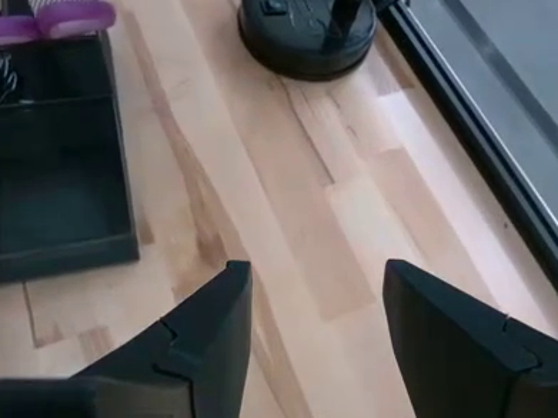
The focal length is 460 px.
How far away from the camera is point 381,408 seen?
297 millimetres

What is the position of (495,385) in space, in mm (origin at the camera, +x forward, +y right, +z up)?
(66, 31, -25)

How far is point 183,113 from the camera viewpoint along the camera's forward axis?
37.5 centimetres

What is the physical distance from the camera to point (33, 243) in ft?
1.009

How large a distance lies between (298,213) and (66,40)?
191mm

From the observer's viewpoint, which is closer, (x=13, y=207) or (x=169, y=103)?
(x=13, y=207)

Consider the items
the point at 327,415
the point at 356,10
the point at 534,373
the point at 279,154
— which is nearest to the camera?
the point at 534,373

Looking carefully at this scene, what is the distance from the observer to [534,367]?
0.203ft

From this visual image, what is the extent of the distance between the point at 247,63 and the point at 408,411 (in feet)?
0.992

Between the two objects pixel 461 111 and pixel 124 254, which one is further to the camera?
pixel 461 111

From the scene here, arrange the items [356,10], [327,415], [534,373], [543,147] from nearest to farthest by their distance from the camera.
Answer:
[534,373], [327,415], [356,10], [543,147]

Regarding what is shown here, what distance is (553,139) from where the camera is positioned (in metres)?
1.682

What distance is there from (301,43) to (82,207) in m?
0.220

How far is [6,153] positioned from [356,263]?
0.259 m

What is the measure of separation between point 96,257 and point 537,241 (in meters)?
0.326

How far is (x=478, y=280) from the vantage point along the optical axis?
1.146 feet

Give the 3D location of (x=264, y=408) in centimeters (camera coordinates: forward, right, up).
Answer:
(28.6, -0.9, -12.3)

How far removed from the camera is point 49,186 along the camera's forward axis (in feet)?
1.074

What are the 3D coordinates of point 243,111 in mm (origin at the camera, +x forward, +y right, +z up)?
(385, -29, 80)

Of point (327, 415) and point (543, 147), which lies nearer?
point (327, 415)

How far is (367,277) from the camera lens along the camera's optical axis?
33.6 cm

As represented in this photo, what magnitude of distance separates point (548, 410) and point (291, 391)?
10.07 inches

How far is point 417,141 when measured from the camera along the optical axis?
400mm
